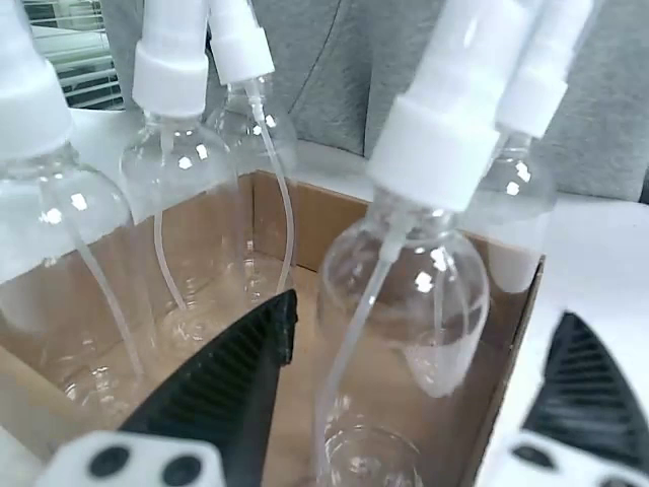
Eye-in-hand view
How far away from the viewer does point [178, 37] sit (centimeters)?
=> 13.4 centimeters
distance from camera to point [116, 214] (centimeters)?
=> 14.3 centimeters
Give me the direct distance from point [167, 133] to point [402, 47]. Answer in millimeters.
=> 154 millimeters
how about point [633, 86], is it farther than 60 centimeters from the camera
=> Nope
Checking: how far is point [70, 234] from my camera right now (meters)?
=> 0.132 meters
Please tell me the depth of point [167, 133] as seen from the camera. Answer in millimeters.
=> 159 millimeters
